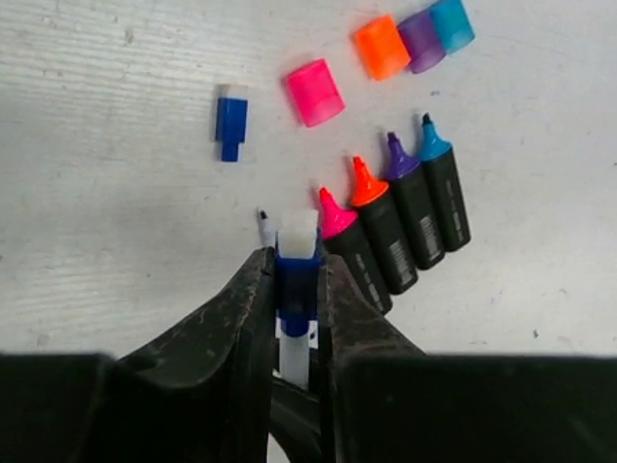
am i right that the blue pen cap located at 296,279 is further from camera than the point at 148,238 nope
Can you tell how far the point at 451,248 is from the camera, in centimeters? Depth: 37.3 cm.
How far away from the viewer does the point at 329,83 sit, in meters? I'd estimate 0.297 m.
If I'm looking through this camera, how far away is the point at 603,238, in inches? Roughly 19.0 in.
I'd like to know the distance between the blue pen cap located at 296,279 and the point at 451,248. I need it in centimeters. 25.2 cm or so.
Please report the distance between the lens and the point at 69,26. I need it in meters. Around 0.242 m.
